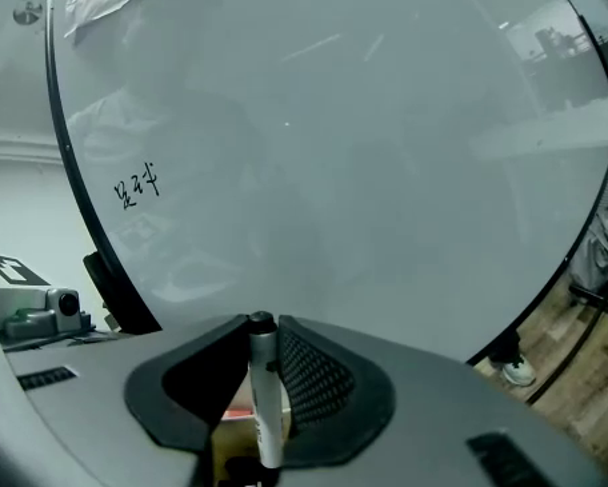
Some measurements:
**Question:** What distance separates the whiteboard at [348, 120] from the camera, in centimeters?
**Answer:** about 13 cm

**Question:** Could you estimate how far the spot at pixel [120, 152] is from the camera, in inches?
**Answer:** about 5 in

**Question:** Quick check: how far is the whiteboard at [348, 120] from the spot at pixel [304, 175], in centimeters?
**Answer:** about 5 cm

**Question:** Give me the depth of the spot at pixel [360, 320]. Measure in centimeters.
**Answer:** about 17 cm

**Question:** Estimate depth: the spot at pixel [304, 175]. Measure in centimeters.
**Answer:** about 14 cm

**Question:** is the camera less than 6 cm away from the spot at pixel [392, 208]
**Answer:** no

